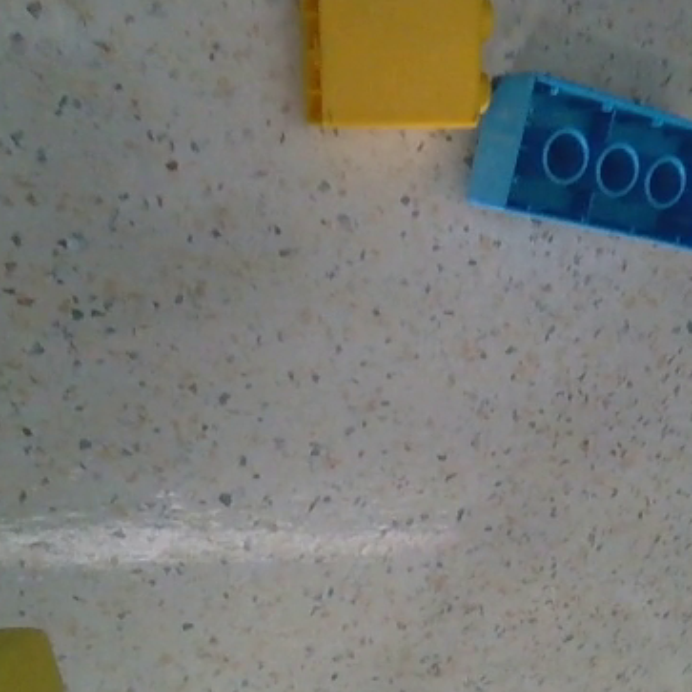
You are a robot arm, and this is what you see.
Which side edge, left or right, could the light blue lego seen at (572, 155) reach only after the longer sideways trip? Left.
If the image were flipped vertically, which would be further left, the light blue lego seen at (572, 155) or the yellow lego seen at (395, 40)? The yellow lego.
